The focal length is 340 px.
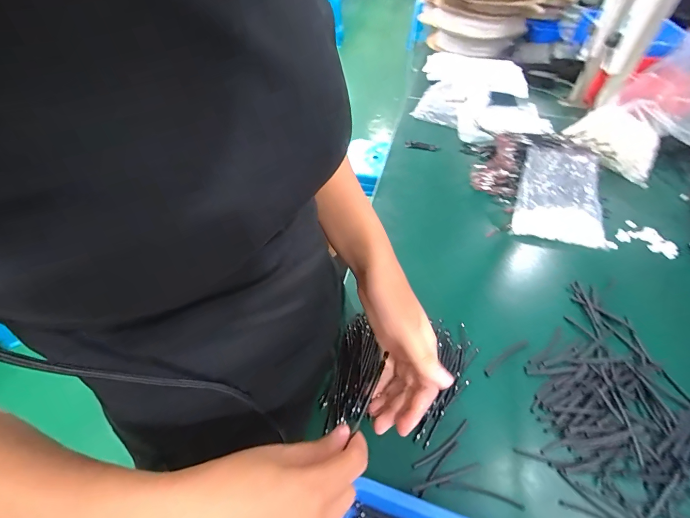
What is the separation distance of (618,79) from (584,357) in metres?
0.90

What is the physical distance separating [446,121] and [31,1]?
3.856ft

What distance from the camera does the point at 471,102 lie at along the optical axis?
3.907 ft

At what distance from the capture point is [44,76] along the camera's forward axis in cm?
13.4

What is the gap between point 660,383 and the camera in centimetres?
56.0

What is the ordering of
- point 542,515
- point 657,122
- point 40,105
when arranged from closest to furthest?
1. point 40,105
2. point 542,515
3. point 657,122

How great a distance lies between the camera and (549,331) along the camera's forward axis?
637mm

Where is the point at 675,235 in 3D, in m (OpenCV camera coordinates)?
(0.774, -0.054, 0.785)

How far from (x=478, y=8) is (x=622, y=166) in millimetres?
1103

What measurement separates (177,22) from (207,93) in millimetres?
28

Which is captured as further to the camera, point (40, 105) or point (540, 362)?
point (540, 362)

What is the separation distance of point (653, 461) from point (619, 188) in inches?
28.78

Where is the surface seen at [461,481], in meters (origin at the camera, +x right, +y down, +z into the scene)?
(0.164, 0.312, 0.471)

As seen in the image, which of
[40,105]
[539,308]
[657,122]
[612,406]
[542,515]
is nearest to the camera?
[40,105]

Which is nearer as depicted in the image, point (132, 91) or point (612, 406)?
point (132, 91)

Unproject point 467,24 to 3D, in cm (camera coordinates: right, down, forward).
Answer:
(58.7, -112.3, 160.4)

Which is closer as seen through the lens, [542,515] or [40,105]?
[40,105]

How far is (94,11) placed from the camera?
132 millimetres

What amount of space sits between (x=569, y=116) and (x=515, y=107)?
0.18 metres

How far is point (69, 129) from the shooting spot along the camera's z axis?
0.14 meters

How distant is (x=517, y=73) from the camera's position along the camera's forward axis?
4.159 feet

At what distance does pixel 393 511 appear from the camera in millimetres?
436

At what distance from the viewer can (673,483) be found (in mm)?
473
